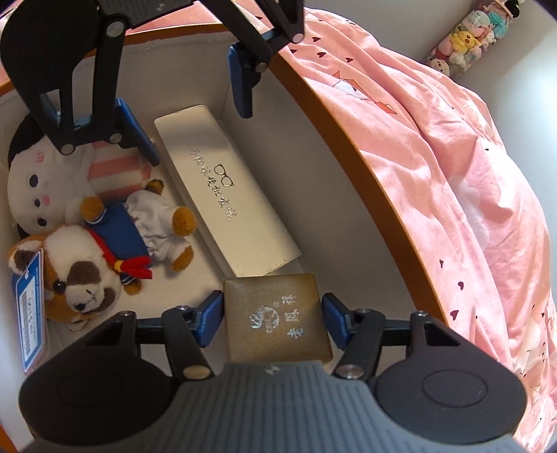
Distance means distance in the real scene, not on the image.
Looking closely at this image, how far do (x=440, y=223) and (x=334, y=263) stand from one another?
8.24 inches

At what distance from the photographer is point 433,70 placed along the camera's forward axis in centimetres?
54.0

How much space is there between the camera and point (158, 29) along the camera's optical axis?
0.370 ft

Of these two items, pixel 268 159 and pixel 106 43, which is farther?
pixel 268 159

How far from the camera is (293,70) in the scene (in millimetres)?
134

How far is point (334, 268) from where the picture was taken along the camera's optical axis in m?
0.175

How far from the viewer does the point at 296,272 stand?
0.680 feet

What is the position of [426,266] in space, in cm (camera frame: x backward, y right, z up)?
(-22.0, 14.8, -3.1)

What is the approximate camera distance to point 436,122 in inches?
14.51

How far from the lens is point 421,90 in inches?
14.84

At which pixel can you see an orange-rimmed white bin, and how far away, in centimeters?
(352, 146), 12.5 centimeters

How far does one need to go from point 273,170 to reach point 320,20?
0.380m

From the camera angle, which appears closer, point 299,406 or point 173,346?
point 299,406

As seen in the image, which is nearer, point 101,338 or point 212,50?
point 101,338

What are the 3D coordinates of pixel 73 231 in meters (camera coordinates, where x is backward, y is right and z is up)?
(-0.117, -0.115, 0.002)

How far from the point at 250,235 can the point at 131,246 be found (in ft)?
0.271

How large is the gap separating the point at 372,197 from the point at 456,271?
0.214 meters

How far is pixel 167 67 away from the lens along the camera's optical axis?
5.80 inches
